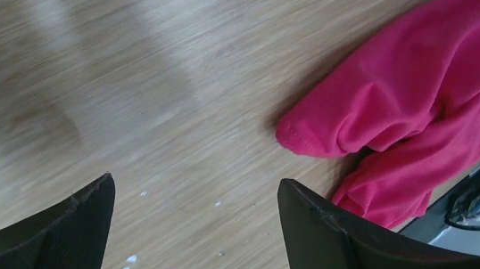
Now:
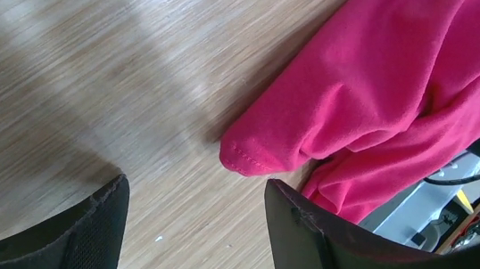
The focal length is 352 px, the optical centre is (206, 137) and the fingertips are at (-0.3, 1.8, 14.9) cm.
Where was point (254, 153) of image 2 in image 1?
[303, 133]
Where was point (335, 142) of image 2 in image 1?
[365, 132]
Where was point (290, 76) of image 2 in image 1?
[334, 77]
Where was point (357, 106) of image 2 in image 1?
[384, 101]
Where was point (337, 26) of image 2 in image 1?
[370, 46]
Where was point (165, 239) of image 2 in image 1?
[222, 206]
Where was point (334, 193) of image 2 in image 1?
[360, 197]
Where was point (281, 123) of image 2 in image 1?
[325, 110]
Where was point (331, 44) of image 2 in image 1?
[365, 58]
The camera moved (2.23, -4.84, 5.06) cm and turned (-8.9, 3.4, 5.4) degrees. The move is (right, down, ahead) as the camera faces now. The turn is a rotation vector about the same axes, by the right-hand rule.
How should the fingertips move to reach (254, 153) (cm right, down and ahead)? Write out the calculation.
In image 1: (303, 133)
Lens distortion: small
Corrected for the turn = (303, 133) rotated by (8.9, -3.4, -5.4) degrees = (279, 70)
Parallax in y = 70 - 153 = -83 px
Pixels from centre = 70 - 137 = -67 px
Depth = (focal length · move down - pixels from centre · move ahead) / parallax = (352 · (-4.84) - (-67) · 5.06) / (-83) = (-1703.68 - (-339.02)) / (-83) = -1364.66 / (-83) = 16.4 cm
Right of the camera = (x - centre x) · depth / focal length = (254 - 206) · 16.4 / 352 = 2.2 cm
Down from the camera = (y - centre y) · depth / focal length = (153 - 137) · 16.4 / 352 = 0.7 cm
Offset = (right, down, depth) - fingertips = (2.2, 0.7, 16.4) - (-0.3, 1.8, 14.9) = (2.5, -1.1, 1.5) cm
Between the fingers? no
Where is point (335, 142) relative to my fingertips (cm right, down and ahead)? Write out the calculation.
In image 1: (365, 132)
Lens distortion: small
Corrected for the turn = (365, 132) rotated by (8.9, -3.4, -5.4) degrees = (339, 64)
Parallax in y = 64 - 142 = -78 px
Pixels from centre = 64 - 137 = -73 px
Depth = (focal length · move down - pixels from centre · move ahead) / parallax = (352 · (-4.84) - (-73) · 5.06) / (-78) = (-1703.68 - (-369.38)) / (-78) = -1334.3 / (-78) = 17.1 cm
Right of the camera = (x - centre x) · depth / focal length = (335 - 206) · 17.1 / 352 = 6.3 cm
Down from the camera = (y - centre y) · depth / focal length = (142 - 137) · 17.1 / 352 = 0.2 cm
Offset = (right, down, depth) - fingertips = (6.3, 0.2, 17.1) - (-0.3, 1.8, 14.9) = (6.6, -1.6, 2.2) cm
Between the fingers? no
